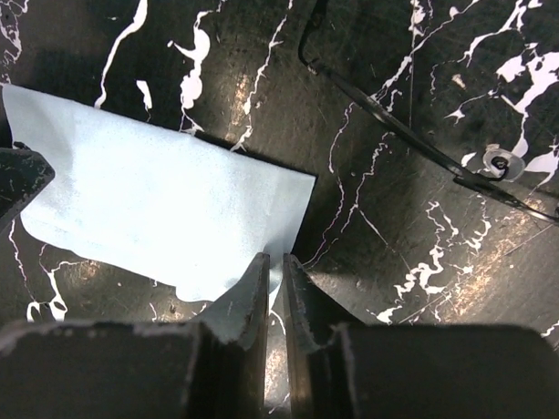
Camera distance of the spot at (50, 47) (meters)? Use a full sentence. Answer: In camera coordinates, the spot at (50, 47) has a depth of 0.141 meters.
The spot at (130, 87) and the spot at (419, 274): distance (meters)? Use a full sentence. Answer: The segment joining the spot at (130, 87) and the spot at (419, 274) has a length of 0.136 meters.
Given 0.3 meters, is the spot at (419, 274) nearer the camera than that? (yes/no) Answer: yes
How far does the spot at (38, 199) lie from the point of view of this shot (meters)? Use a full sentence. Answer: Along the camera's viewing axis, the spot at (38, 199) is 0.167 meters out.
